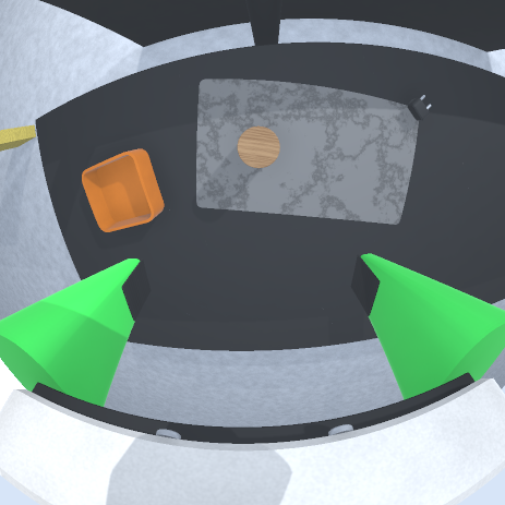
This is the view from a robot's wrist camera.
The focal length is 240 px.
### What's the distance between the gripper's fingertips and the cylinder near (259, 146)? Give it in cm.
21.7 cm.

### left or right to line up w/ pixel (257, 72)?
Right.

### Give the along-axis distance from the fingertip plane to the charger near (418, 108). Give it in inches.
9.6 in.

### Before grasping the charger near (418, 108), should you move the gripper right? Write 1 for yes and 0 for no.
1

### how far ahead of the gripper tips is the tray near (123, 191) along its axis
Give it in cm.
31.1 cm.

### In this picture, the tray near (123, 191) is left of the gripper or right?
Left.

